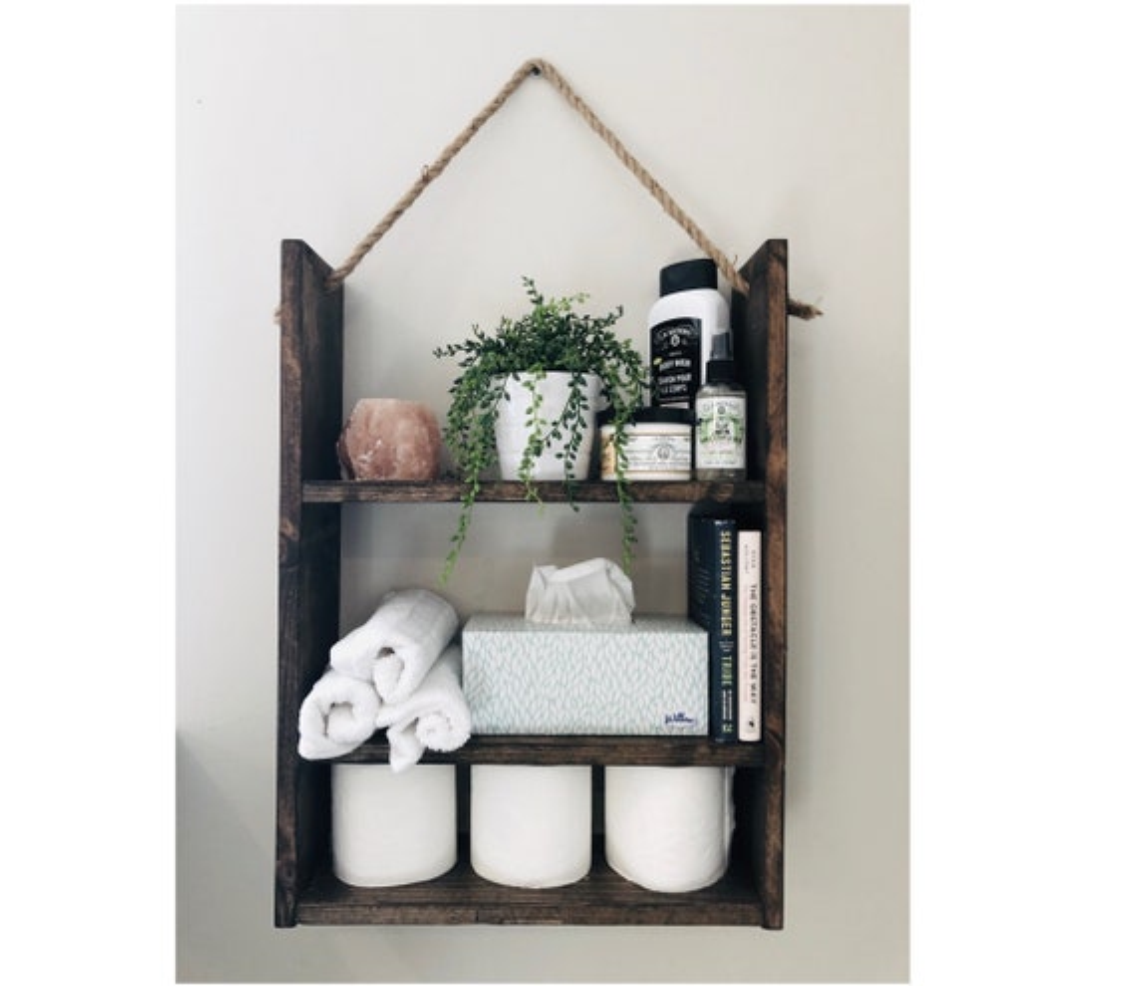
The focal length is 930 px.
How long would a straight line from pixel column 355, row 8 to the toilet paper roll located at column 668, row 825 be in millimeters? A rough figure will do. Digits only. 860
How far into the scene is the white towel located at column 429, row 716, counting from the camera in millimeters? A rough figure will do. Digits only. 778
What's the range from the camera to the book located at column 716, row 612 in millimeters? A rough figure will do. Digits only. 819
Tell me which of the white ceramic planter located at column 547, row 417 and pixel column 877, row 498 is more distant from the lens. pixel column 877, row 498
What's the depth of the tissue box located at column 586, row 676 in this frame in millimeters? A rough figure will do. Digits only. 821
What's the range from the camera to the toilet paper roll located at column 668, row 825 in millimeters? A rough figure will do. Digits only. 838
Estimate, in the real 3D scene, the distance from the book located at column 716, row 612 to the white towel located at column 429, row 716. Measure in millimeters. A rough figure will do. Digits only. 263
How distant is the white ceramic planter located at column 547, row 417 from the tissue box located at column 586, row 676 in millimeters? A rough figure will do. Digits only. 231
